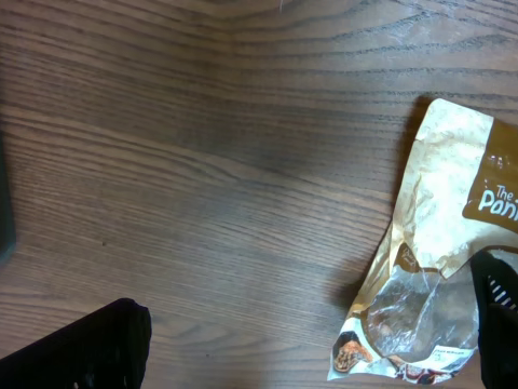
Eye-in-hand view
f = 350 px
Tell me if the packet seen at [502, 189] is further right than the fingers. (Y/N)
Y

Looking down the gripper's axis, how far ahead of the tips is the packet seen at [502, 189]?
It's 142 millimetres.

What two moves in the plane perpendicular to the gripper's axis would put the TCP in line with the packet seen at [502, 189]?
Move the gripper 129 millimetres right and 27 millimetres down.

